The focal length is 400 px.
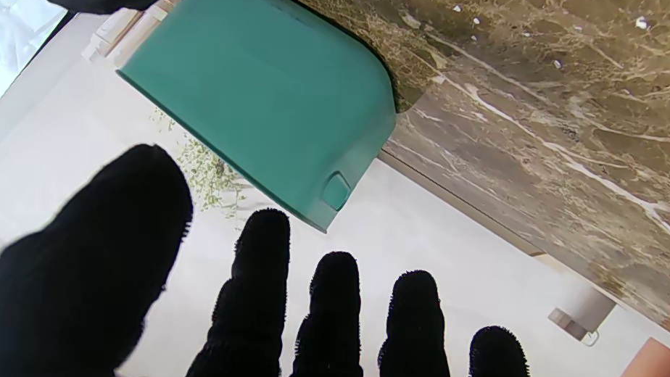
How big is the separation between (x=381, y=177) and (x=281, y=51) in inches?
15.13

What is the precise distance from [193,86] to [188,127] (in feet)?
0.130

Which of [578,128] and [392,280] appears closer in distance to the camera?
[578,128]

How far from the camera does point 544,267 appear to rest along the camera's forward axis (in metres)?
0.586

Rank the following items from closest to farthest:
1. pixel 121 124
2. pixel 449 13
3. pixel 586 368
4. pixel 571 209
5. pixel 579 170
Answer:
pixel 449 13 < pixel 579 170 < pixel 571 209 < pixel 586 368 < pixel 121 124

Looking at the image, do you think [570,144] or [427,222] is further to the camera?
[427,222]

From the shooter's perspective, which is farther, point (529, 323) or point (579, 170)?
point (529, 323)

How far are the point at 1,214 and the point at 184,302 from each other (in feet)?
1.598

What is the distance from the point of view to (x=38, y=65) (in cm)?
92.2

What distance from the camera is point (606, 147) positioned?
25.8cm

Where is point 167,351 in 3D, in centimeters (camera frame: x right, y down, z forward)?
(-31.1, 30.1, 68.3)

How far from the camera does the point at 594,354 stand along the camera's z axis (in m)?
0.535

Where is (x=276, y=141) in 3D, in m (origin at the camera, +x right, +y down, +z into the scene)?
(-0.047, -0.037, 0.318)

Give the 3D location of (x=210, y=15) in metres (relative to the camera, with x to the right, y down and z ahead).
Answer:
(-0.115, -0.157, 0.366)

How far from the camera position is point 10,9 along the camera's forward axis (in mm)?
1637

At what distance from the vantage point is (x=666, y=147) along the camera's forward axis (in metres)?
0.226

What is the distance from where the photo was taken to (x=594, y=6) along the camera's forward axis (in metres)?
0.183

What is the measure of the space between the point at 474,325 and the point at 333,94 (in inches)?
16.73

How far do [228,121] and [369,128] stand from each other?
0.125 meters

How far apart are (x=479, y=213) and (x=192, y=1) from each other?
0.437 m

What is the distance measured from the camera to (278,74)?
13.15 inches

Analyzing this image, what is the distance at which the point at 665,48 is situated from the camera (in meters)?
0.179

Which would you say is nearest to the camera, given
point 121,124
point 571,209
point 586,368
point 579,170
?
point 579,170
